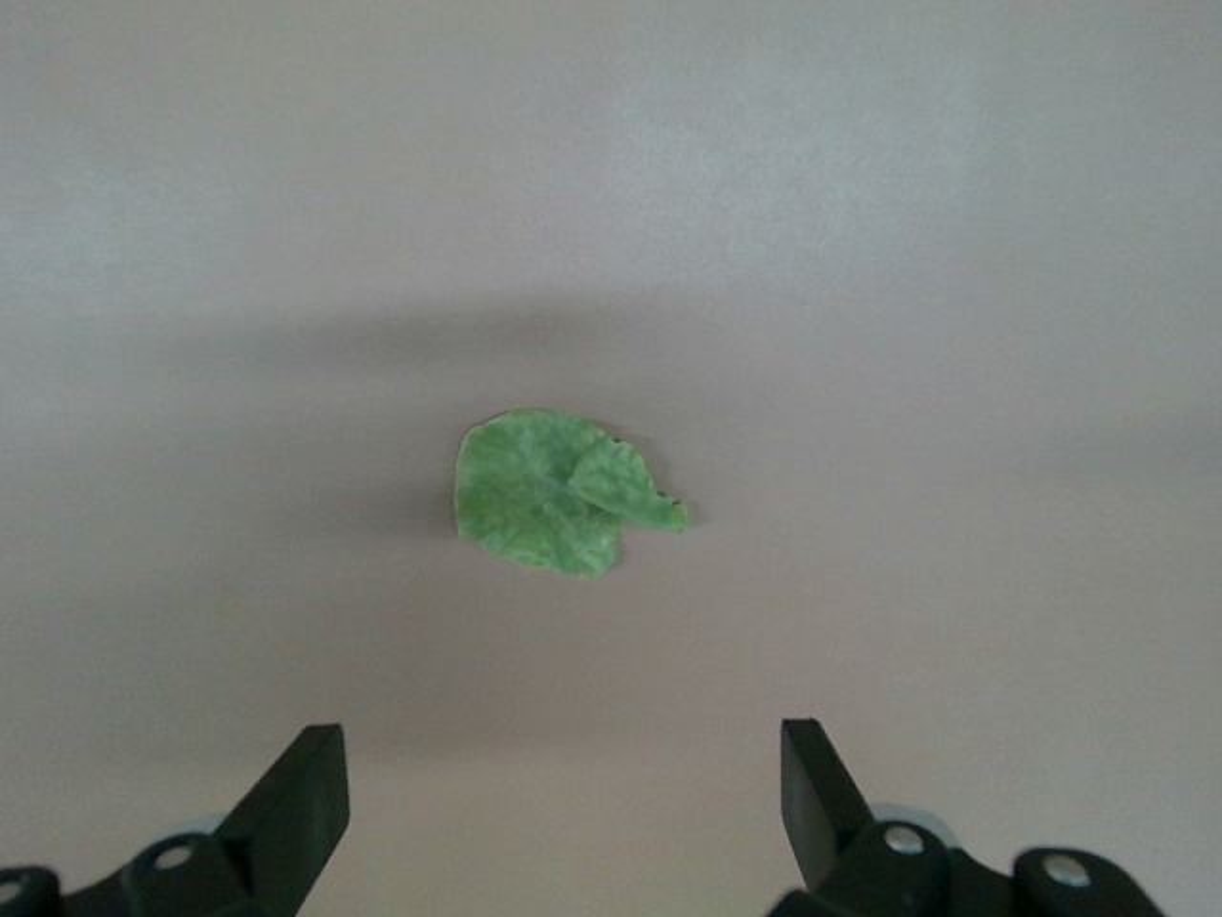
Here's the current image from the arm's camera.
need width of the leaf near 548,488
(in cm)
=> 9.7 cm
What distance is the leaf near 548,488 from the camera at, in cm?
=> 45.1 cm
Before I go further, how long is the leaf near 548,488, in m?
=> 0.141 m
